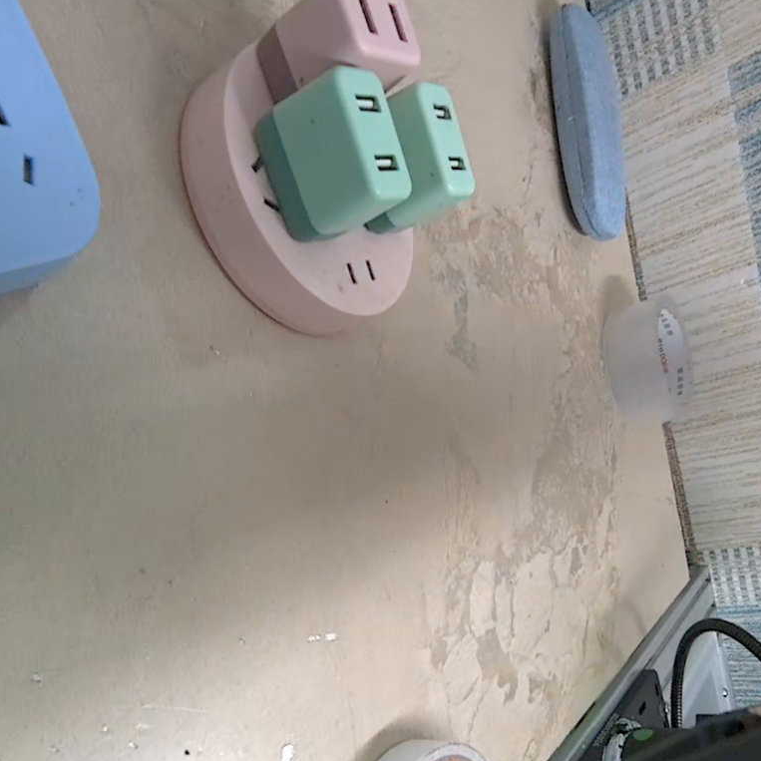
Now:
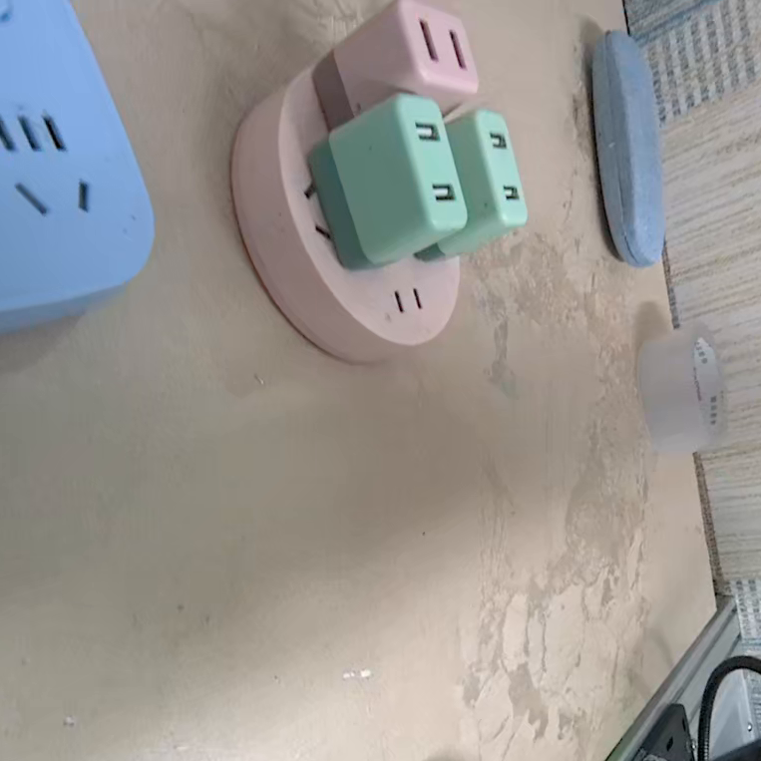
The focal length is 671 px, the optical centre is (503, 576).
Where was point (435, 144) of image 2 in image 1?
[376, 115]
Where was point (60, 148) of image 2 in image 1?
[3, 123]
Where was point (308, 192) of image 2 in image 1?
[255, 166]
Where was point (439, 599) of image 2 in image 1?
[403, 566]
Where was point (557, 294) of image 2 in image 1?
[518, 268]
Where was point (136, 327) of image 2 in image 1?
[88, 300]
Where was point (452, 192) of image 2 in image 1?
[395, 163]
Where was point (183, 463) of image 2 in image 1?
[140, 431]
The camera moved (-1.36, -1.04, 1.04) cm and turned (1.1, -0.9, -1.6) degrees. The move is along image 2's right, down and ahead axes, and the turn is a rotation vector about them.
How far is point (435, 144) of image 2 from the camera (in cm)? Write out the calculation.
Same point in image 1: (376, 115)
Lens distortion: small, but non-square pixels can throw off triangulation
Estimated depth ≈ 22.9 cm
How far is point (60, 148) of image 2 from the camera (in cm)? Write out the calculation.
Same point in image 1: (3, 123)
Lens distortion: small, but non-square pixels can throw off triangulation
Estimated depth ≈ 17.4 cm
